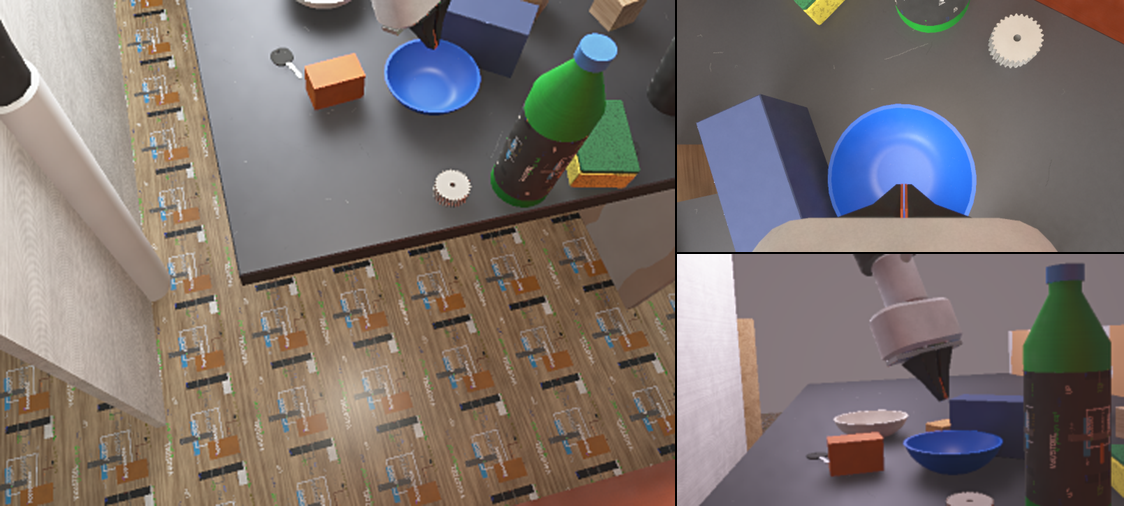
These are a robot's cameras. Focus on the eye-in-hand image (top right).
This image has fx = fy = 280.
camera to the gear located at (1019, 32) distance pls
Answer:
0.227 meters
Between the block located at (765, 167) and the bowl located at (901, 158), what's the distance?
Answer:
0.107 meters
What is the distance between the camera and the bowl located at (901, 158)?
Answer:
0.245 meters
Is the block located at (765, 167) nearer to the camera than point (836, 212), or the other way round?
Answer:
the block located at (765, 167)
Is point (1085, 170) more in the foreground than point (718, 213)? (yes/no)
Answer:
yes
